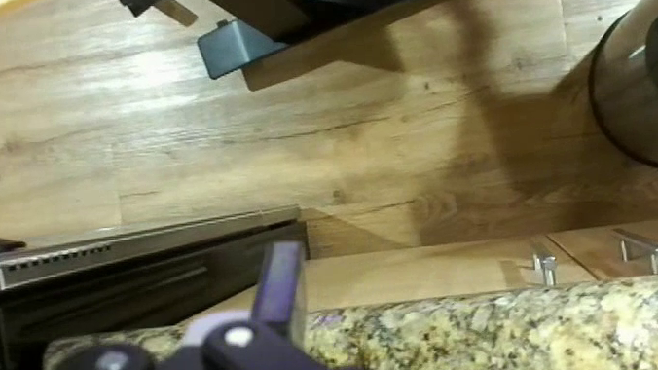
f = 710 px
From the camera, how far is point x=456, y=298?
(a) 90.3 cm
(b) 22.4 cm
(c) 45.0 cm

(c)

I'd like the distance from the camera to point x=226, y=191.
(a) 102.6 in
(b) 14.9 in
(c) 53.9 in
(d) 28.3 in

(c)

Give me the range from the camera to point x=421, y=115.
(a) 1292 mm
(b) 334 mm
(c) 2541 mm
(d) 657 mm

(a)

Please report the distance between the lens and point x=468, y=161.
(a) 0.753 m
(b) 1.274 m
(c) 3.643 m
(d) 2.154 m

(b)

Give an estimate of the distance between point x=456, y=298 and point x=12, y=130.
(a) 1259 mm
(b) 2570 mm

(a)

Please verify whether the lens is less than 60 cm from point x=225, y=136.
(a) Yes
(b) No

(b)

